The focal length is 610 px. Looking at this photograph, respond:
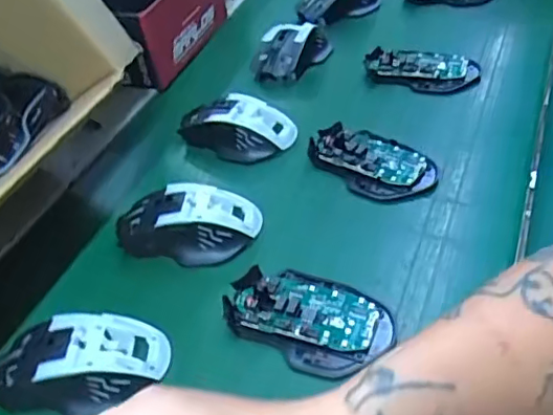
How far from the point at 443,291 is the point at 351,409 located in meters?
0.193

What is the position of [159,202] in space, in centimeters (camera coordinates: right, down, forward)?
(-9.4, -0.4, 49.3)

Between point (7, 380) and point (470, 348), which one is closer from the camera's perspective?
point (470, 348)

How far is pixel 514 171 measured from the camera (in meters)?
0.529

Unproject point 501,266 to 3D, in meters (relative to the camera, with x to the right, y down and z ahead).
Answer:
(0.164, 0.043, 0.449)

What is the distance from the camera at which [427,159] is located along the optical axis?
0.535m

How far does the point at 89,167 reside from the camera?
2.000 feet

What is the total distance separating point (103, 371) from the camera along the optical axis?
15.18 inches

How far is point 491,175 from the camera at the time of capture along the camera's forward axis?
20.72 inches

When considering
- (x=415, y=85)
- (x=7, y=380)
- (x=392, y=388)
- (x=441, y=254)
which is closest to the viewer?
(x=392, y=388)

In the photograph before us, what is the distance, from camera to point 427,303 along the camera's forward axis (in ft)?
1.395

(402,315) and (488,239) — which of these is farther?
(488,239)

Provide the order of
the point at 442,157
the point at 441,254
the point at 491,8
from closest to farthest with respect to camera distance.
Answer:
the point at 441,254
the point at 442,157
the point at 491,8

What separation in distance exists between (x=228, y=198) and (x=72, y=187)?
18.0 cm

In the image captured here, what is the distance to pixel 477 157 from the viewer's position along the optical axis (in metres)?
0.544

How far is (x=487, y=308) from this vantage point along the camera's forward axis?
0.311m

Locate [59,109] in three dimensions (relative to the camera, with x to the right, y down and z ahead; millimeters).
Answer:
(-180, -81, 507)

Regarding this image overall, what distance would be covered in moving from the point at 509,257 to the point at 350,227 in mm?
123

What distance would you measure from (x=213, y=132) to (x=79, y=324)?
232 mm

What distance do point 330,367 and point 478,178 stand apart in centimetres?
22.6

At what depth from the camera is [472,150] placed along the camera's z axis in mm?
555

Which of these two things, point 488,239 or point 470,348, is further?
point 488,239

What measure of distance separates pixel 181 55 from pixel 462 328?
518 mm
